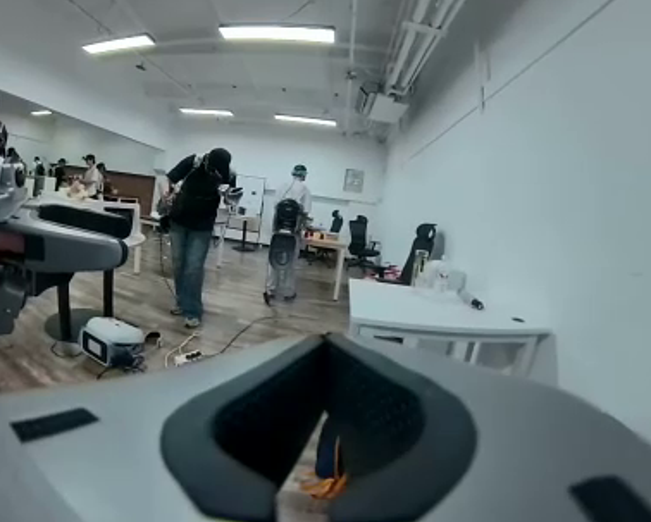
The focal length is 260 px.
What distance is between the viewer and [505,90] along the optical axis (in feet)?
4.212

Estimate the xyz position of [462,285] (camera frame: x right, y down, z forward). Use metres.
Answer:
(1.012, 0.208, 1.851)

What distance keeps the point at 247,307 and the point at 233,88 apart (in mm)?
4426

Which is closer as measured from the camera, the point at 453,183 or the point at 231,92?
the point at 453,183

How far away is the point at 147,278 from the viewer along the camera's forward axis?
9.386 ft

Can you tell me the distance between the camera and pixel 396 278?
3004mm

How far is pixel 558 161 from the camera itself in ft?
3.038

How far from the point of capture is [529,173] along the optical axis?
3.778 feet

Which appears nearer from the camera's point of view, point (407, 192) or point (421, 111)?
point (421, 111)

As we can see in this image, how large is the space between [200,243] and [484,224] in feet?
7.317

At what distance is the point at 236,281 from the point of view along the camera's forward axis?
3.514 metres

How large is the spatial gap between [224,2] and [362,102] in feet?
8.122

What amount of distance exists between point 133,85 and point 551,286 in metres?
6.979

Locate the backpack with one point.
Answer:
(328, 453)

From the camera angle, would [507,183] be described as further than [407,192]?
No

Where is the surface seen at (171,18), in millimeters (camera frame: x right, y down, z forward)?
(-2278, -3328, 2398)

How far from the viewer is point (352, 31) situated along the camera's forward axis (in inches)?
76.38

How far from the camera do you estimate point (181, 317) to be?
221.6 cm
